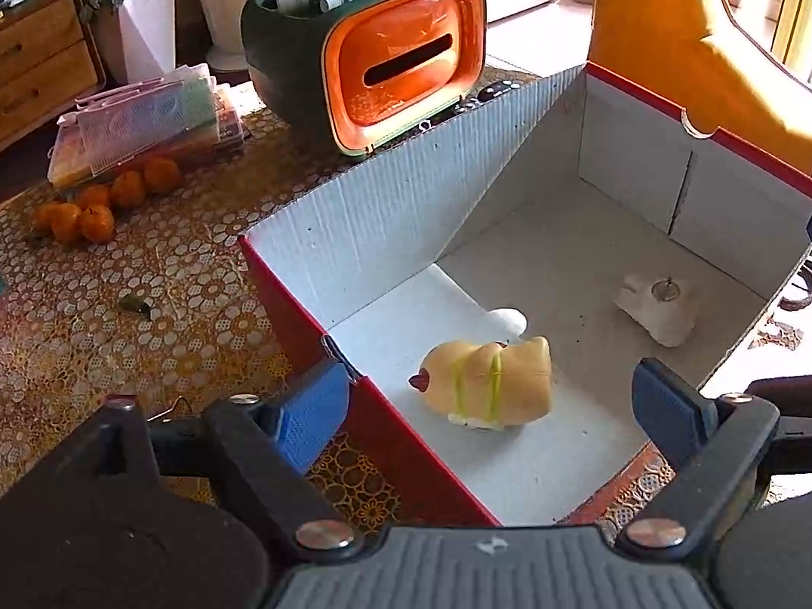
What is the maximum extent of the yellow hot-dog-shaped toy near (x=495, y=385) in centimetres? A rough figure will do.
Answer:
7 centimeters
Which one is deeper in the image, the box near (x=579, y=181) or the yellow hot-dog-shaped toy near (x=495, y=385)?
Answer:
the box
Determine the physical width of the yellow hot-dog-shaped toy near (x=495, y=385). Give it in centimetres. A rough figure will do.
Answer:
4 centimeters
